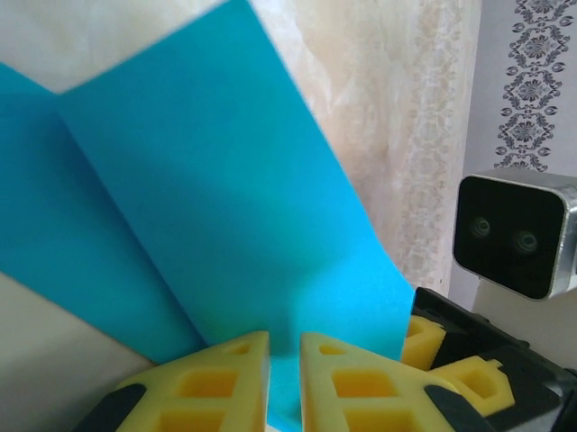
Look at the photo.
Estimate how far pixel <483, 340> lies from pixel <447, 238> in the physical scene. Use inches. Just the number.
14

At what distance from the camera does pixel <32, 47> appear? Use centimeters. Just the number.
5

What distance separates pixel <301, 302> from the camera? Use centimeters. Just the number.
9

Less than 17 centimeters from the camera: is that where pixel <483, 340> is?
Yes.

